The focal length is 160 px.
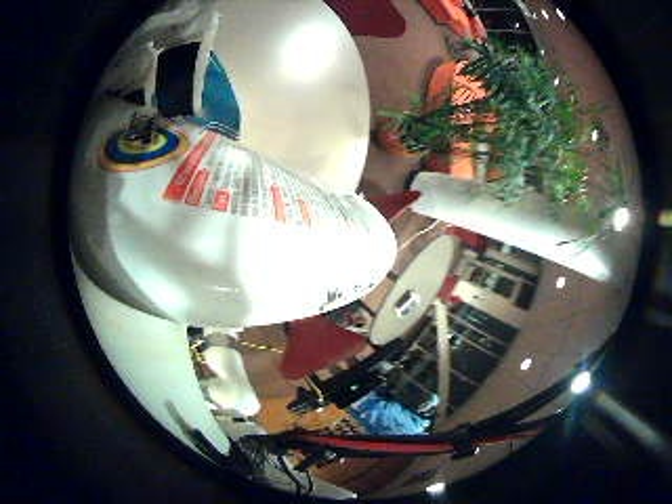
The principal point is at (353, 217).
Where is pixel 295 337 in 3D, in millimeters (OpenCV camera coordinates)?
(-359, 732, 726)

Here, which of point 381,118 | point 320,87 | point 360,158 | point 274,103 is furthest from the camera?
point 381,118

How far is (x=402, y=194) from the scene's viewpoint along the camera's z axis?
26.97 inches

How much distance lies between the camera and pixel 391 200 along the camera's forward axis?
682mm

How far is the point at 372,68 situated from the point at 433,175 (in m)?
1.268

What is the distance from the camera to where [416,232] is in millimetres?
2346

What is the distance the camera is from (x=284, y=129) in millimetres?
287

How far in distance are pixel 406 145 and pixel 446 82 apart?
1350mm

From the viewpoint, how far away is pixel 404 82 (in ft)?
4.723

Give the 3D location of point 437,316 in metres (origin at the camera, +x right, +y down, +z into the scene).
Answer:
(2.200, 2.838, 3.480)

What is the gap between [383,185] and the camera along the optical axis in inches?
64.21

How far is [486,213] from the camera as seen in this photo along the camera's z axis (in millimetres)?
1069

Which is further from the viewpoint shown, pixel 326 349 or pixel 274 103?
pixel 326 349

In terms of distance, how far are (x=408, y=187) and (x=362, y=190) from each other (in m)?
0.723

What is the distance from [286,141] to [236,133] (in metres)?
0.104

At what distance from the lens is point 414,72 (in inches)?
58.92

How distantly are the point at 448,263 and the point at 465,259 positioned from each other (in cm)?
394.6

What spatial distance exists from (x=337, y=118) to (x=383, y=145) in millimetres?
1077

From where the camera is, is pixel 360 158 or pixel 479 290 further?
pixel 479 290

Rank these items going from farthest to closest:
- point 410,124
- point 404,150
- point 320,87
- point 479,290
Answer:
1. point 479,290
2. point 404,150
3. point 410,124
4. point 320,87

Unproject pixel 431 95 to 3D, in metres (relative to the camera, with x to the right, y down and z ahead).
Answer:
(0.956, -1.479, 1.604)

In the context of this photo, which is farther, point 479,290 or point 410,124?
point 479,290

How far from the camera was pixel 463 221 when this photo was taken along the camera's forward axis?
4.219 ft
